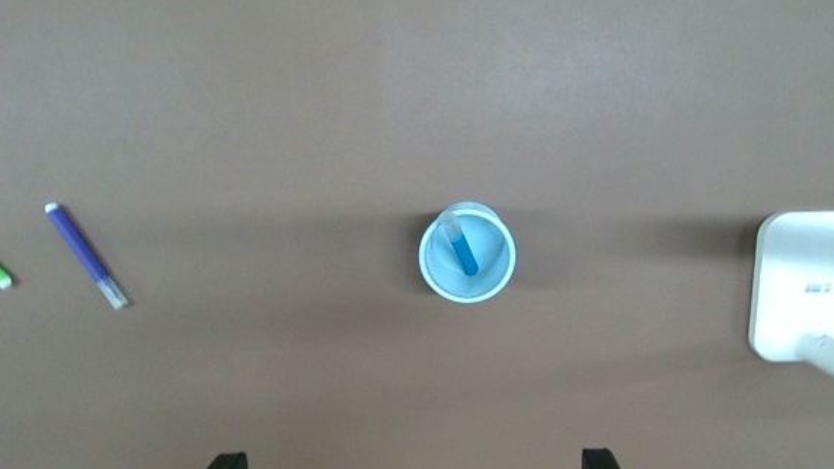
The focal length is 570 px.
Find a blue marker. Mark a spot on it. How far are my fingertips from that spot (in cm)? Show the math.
Where the fingertips would meet: at (416, 459), depth ~ 16.4 cm
Blue marker: at (57, 214), depth ~ 61.6 cm
Forward = object depth - fingertip depth = 61.6 - 16.4 = 45.2 cm
Right of the fingertips ~ -42.6 cm
Down from the fingertips ~ -10.3 cm
Distance = sqrt(forward**2 + right**2 + down**2) = sqrt(45.2**2 + (-42.6)**2 + (-10.3)**2) = 63.0 cm
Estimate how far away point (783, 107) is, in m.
0.583
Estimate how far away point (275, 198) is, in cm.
61.7
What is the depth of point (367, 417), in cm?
67.2
